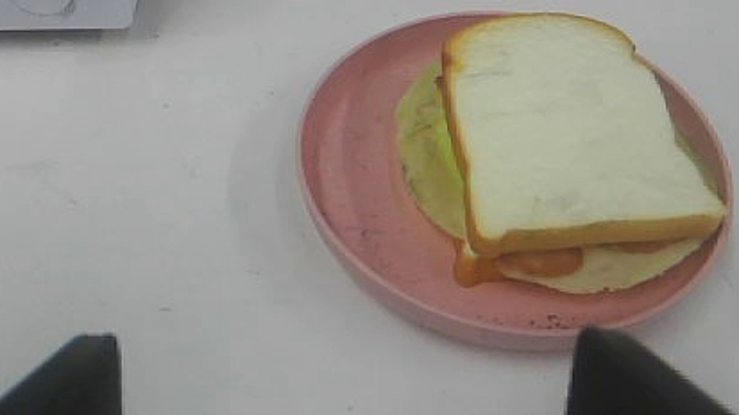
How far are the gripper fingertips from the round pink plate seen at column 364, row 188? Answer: 338 mm
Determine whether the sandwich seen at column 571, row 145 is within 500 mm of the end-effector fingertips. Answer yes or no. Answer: Yes
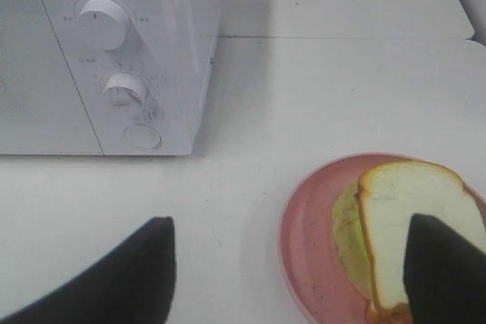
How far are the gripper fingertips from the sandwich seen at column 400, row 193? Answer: 308 mm
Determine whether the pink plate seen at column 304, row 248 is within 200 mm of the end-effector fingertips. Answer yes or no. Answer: No
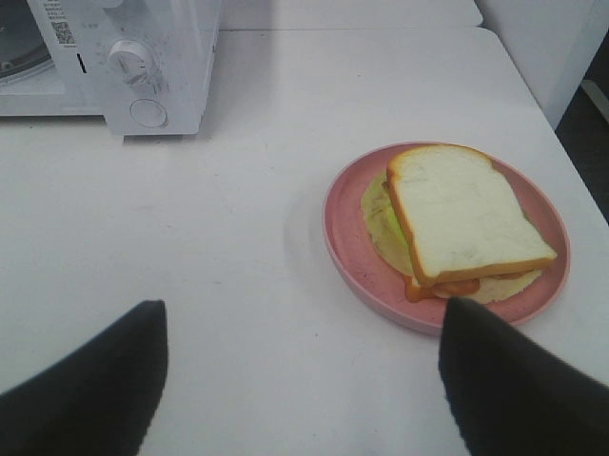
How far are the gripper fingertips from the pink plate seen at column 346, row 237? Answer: 315 mm
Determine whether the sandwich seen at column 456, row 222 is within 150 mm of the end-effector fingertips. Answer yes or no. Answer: No
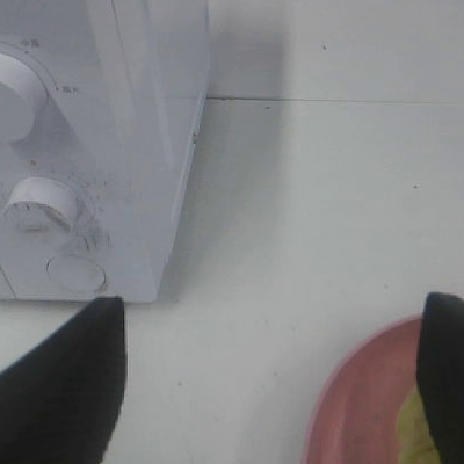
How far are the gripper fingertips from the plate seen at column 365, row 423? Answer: 245 mm
